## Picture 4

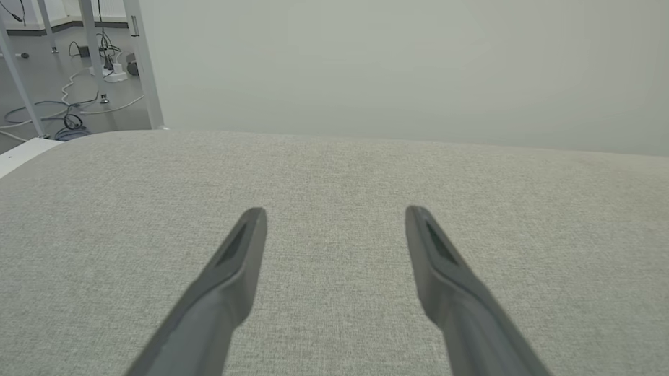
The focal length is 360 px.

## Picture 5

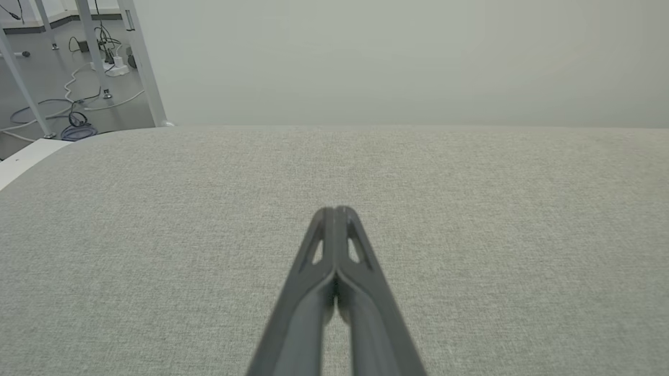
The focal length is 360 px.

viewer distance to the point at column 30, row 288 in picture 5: 238 millimeters
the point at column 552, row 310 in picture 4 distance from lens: 242 millimeters
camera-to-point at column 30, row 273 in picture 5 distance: 248 millimeters
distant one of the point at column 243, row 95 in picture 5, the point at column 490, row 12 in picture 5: the point at column 243, row 95 in picture 5
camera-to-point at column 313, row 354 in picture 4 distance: 206 millimeters
